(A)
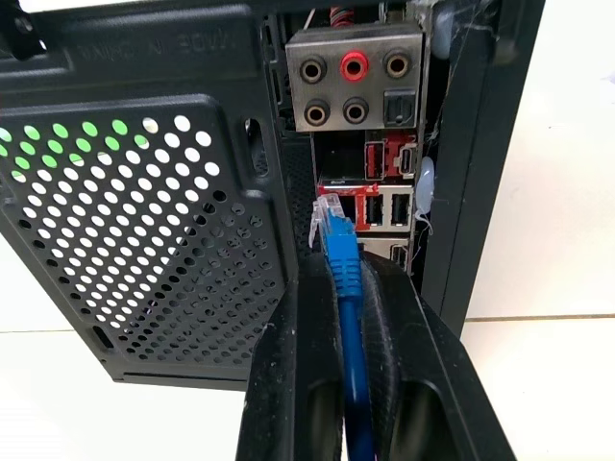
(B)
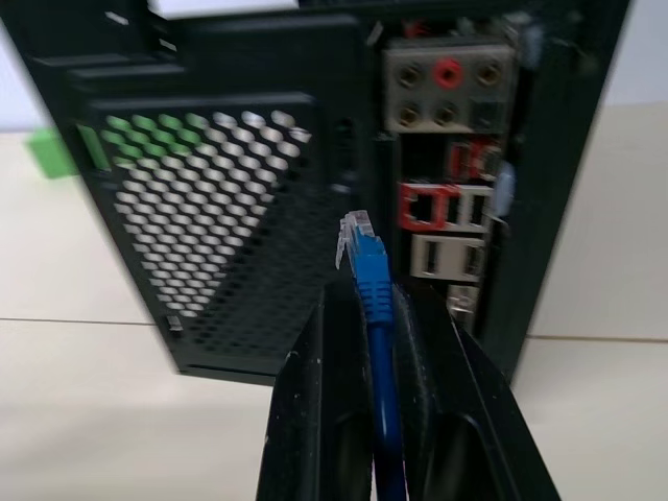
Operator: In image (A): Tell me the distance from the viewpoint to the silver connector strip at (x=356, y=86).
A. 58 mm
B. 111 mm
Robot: B.
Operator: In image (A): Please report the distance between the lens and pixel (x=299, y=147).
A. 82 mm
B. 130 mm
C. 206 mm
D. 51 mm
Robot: B.
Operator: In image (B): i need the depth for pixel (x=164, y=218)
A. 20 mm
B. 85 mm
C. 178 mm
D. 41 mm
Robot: C.
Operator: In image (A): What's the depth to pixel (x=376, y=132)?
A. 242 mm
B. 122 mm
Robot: B.
